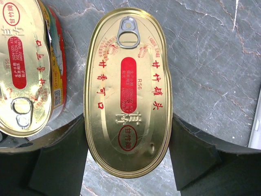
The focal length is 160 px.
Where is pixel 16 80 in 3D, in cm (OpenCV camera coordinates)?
(-11.4, -1.8, 15.7)

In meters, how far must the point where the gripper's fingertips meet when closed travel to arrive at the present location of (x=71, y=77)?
0.094

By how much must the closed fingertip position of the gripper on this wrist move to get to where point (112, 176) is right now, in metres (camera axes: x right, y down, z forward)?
(-0.023, 0.092, 0.071)

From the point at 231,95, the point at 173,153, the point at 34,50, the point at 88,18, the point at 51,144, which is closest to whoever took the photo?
the point at 51,144

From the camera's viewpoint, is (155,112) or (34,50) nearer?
(155,112)

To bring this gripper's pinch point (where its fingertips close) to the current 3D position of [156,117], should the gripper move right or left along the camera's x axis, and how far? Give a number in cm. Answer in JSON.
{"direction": "right", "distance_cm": 2.3}

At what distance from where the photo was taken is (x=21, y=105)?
16.1cm

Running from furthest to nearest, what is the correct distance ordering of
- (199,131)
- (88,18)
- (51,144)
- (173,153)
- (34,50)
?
(88,18) → (34,50) → (173,153) → (199,131) → (51,144)

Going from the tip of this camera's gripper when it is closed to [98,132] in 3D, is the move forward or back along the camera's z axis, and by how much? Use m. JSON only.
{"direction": "back", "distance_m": 0.025}

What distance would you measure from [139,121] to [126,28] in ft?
0.248

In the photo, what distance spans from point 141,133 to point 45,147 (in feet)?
0.239

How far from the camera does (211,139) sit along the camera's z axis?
0.085 meters

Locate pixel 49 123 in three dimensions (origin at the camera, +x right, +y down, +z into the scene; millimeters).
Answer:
(-105, 33, 205)

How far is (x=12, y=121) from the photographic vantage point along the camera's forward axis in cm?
16.3

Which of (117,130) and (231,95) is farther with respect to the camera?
(231,95)

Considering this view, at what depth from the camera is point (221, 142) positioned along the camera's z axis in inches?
3.11

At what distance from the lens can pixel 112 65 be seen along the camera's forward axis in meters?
0.127

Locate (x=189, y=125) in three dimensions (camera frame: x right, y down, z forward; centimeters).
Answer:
(4.0, 1.8, 10.8)

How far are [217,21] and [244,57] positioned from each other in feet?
0.187

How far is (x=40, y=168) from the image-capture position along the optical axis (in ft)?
0.207

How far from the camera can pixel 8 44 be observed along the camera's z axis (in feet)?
0.497

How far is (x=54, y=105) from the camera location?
0.543 feet

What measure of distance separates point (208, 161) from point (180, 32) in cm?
16.4

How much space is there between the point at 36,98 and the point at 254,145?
26.8 centimetres

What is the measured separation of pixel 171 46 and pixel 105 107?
12.0 centimetres

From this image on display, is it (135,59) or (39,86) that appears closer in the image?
(135,59)

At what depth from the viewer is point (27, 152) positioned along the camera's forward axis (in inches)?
2.30
